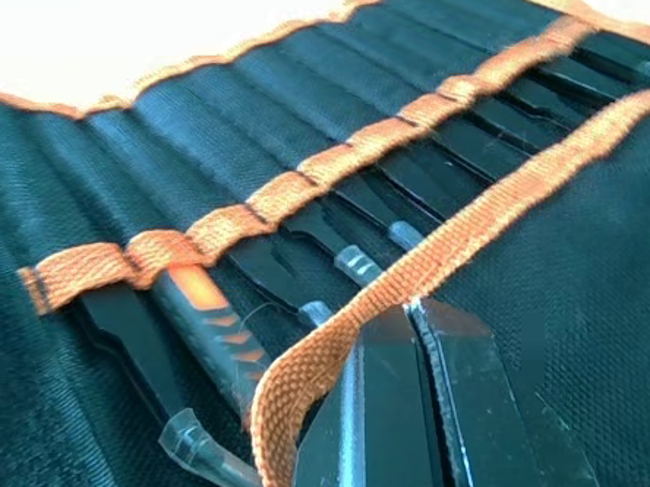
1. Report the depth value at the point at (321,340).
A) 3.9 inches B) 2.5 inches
A
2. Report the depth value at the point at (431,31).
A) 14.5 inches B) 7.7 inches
B
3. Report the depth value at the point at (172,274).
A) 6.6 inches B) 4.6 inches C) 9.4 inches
B
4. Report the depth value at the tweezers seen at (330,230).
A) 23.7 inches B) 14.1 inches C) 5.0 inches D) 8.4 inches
C
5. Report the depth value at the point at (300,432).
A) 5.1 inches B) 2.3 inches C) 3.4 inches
C
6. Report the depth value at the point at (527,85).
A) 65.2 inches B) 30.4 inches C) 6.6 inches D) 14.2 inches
C
